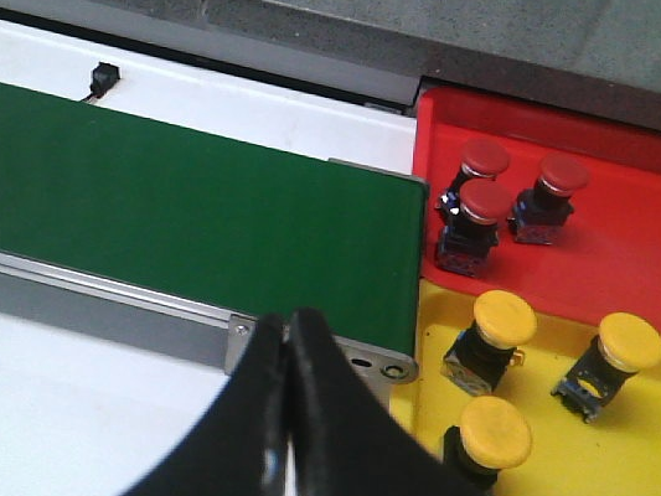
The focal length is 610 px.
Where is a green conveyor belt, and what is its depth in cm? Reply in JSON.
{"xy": [246, 228], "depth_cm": 40.6}
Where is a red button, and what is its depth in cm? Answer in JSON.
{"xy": [485, 156], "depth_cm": 47.2}
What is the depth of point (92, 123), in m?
0.457
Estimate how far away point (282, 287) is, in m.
0.377
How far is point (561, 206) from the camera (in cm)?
48.4
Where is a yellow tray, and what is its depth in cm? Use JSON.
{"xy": [624, 458], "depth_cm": 39.4}
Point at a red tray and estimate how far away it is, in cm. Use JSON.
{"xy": [618, 256], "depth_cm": 51.9}
